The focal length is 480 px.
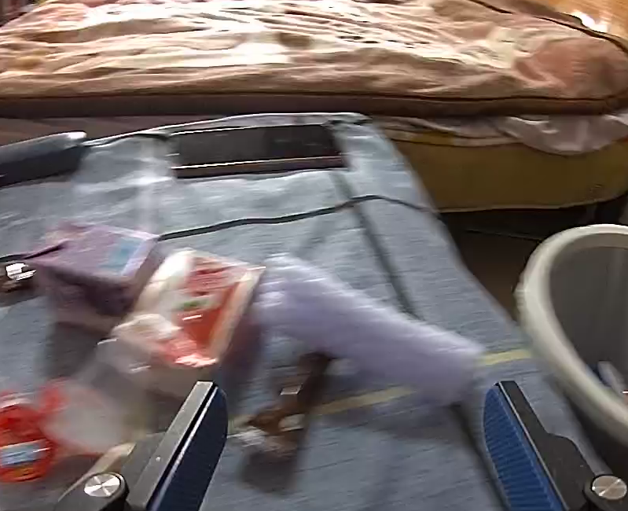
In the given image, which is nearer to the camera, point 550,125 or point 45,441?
point 45,441

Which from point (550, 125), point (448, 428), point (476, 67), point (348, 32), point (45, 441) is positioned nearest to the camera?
point (45, 441)

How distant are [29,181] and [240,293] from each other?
28.2cm

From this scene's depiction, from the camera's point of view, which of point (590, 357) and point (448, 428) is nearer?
point (448, 428)

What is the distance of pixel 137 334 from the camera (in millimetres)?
213

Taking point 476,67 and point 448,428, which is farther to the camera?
point 476,67

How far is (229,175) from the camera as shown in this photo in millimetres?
401

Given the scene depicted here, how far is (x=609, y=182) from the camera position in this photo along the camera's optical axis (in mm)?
919

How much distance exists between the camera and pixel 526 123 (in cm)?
83.1

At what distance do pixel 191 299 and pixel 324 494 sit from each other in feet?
0.367

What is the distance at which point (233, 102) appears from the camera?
28.68 inches

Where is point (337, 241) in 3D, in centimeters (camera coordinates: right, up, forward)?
(1.6, 0.9, 32.6)

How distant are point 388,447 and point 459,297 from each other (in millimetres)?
113

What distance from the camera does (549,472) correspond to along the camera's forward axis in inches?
2.91

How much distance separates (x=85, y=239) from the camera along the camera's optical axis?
0.790ft

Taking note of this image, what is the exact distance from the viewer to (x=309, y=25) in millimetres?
1287

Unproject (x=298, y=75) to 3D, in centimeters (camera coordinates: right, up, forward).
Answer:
(-3.1, 31.0, 79.4)

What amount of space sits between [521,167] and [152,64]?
29.53 inches

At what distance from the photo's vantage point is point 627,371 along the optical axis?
0.391m

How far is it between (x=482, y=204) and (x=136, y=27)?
1.016 metres

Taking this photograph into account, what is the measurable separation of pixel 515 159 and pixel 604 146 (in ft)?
0.740

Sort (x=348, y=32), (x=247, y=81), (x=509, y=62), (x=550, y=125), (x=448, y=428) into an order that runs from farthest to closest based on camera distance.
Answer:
(x=348, y=32) → (x=509, y=62) → (x=550, y=125) → (x=247, y=81) → (x=448, y=428)

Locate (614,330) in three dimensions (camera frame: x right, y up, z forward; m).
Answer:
(0.278, -0.070, 0.385)
